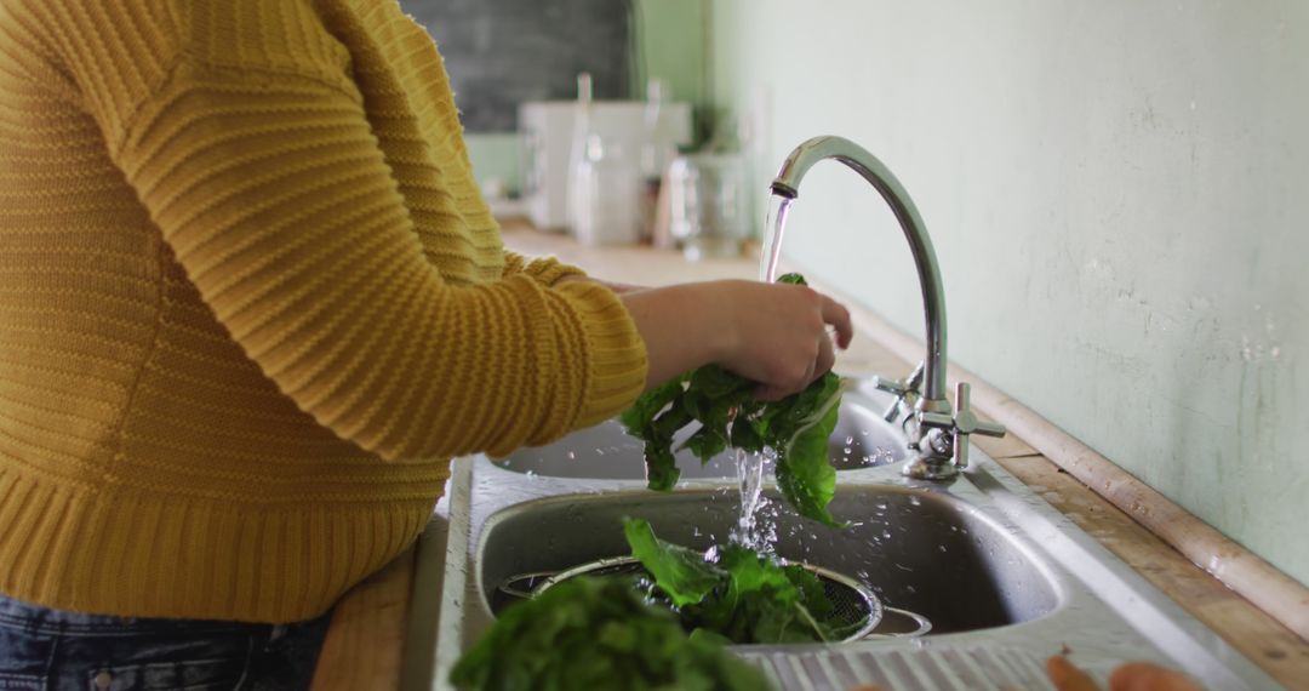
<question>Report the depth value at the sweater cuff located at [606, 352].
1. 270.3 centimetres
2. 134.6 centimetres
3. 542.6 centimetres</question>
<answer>2. 134.6 centimetres</answer>
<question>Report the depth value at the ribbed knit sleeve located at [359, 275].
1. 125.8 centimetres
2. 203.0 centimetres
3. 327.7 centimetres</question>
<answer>1. 125.8 centimetres</answer>
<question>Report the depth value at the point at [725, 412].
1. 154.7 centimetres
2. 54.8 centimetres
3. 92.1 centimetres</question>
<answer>1. 154.7 centimetres</answer>
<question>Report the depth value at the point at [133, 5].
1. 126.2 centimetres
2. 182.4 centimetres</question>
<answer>1. 126.2 centimetres</answer>
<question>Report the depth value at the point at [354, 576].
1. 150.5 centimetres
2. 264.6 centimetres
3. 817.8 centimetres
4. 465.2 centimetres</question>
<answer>1. 150.5 centimetres</answer>
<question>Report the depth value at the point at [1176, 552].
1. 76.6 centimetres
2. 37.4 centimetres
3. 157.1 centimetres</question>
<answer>3. 157.1 centimetres</answer>
